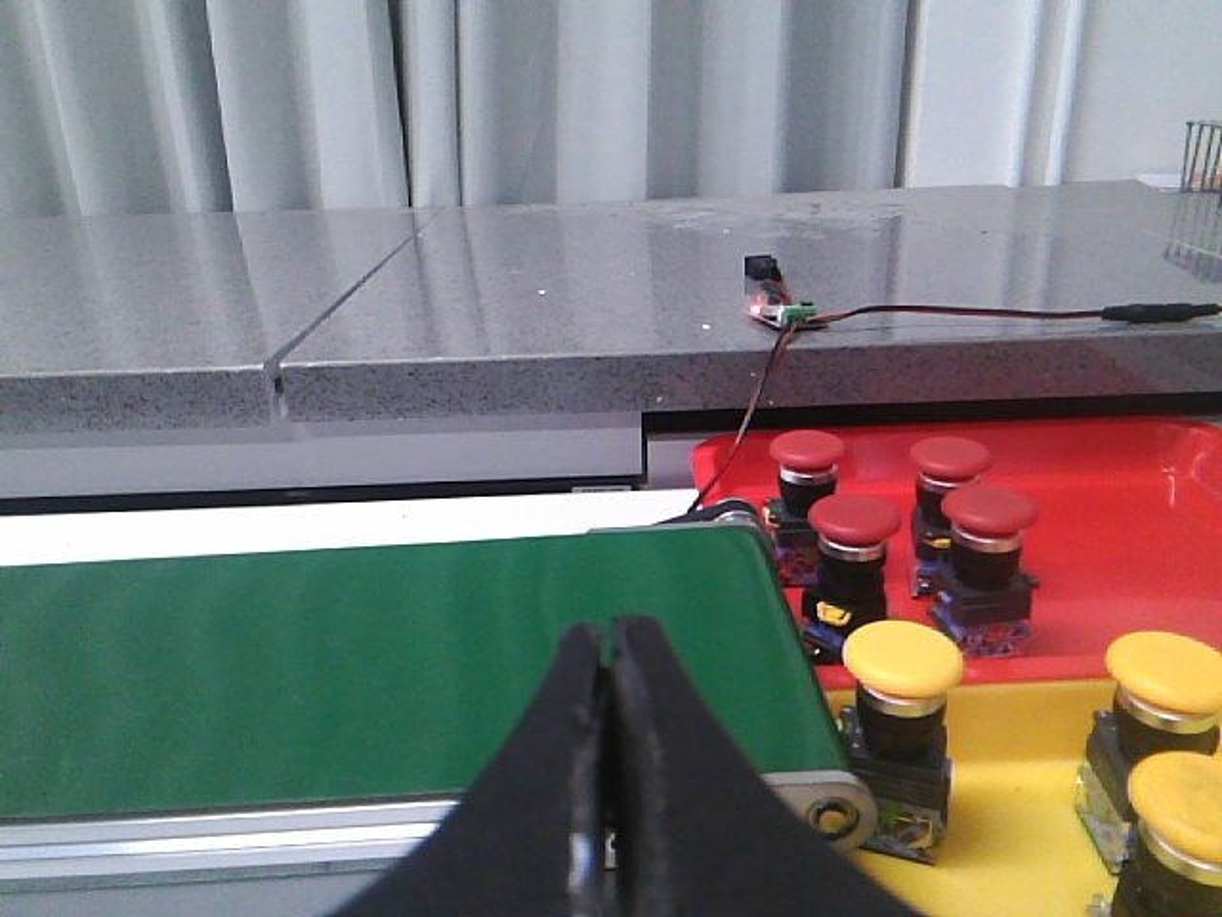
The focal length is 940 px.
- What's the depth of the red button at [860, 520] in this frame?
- The camera is separated from the red button at [860, 520] by 39.5 centimeters.
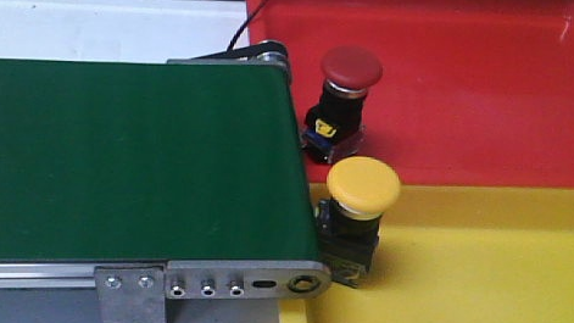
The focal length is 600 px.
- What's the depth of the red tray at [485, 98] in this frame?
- The camera is separated from the red tray at [485, 98] by 48.3 centimeters.
